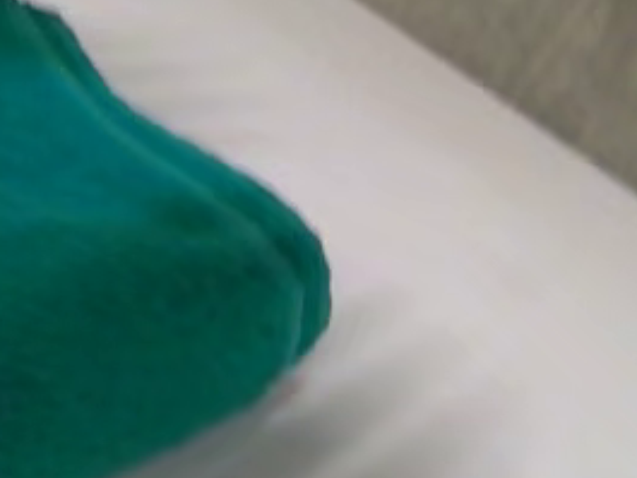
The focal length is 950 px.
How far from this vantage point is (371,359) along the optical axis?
12.31 inches

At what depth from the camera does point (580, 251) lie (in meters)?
0.487

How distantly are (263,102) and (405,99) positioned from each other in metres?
0.133

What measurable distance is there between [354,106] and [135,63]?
5.14 inches

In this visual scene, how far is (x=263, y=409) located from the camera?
10.51 inches

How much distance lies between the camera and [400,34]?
0.690 meters

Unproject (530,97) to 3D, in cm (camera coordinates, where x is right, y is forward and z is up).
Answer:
(14.7, 66.3, 9.9)

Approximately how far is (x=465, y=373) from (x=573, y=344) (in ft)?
0.262

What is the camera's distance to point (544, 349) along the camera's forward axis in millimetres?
376

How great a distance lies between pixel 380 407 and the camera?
0.293 meters

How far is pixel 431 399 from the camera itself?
310 millimetres

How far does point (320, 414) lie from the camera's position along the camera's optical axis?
0.908ft

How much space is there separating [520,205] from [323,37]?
0.175 metres

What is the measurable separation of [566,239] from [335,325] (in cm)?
21.2

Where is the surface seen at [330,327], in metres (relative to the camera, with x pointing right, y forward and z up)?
(0.004, 0.317, -0.029)

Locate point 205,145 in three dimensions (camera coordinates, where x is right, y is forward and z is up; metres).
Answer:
(-0.046, 0.385, 0.038)

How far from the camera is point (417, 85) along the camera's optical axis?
597 millimetres
